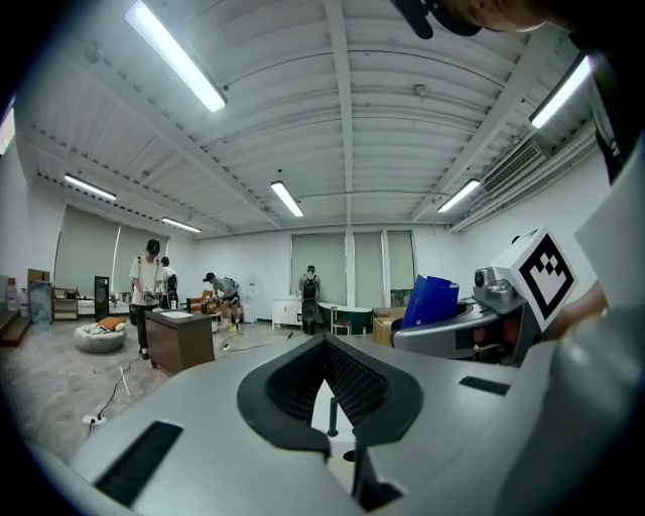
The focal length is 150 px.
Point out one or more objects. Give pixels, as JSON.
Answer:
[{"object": "blue bottle", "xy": [430, 299]}]

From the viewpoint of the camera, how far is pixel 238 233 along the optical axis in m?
4.421

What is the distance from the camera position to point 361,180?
2.502 meters

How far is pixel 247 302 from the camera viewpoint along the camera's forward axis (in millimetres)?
3934

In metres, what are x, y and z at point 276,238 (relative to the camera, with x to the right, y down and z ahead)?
(-1.326, -0.583, 4.381)

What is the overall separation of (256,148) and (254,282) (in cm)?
344.4

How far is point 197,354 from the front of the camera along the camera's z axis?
1.184 metres

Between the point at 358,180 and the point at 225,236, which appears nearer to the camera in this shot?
the point at 358,180

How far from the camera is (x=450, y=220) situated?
10.992 feet

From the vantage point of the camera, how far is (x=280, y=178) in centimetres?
241.9

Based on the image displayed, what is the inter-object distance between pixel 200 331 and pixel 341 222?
11.910ft

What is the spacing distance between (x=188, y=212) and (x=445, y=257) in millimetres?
6885

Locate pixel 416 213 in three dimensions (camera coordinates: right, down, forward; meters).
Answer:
(2.310, -1.089, 3.259)

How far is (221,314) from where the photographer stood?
328.1 cm

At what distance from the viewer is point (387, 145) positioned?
65.69 inches

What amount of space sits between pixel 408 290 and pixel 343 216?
2633 mm

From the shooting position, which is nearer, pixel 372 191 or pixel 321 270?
pixel 372 191

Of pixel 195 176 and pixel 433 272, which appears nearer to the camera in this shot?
pixel 195 176
